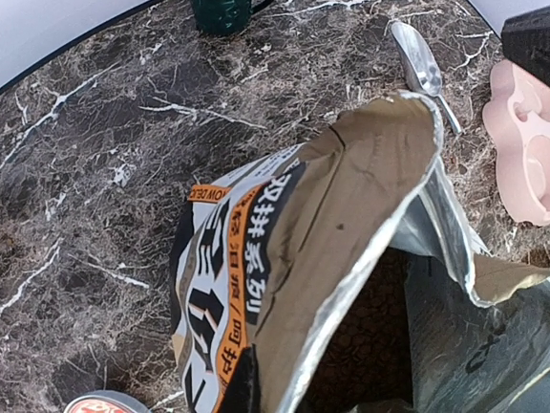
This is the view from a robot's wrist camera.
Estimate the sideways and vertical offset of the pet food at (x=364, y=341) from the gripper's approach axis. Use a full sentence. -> Aligning the claw with the pet food at (x=364, y=341) in the gripper's own frame takes 6.9 cm to the right and 8.5 cm down.
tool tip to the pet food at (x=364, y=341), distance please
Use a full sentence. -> The Euclidean distance from the gripper fingertips to the pet food at (x=364, y=341) is 13.0 cm.
